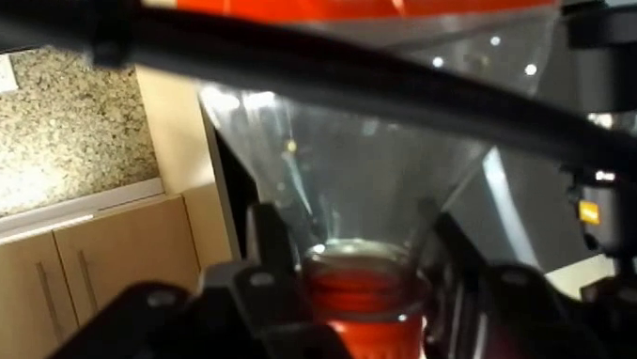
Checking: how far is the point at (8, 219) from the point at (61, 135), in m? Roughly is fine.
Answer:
Somewhere around 0.25 m.
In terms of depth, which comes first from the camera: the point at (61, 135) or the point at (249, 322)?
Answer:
The point at (249, 322), I think.
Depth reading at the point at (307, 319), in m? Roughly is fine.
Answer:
0.11 m from the camera.
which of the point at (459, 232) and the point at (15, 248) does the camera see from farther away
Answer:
The point at (15, 248) is further.
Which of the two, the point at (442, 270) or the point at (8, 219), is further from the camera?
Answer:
The point at (8, 219).
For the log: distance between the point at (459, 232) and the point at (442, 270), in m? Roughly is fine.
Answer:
It comes to 0.01 m.
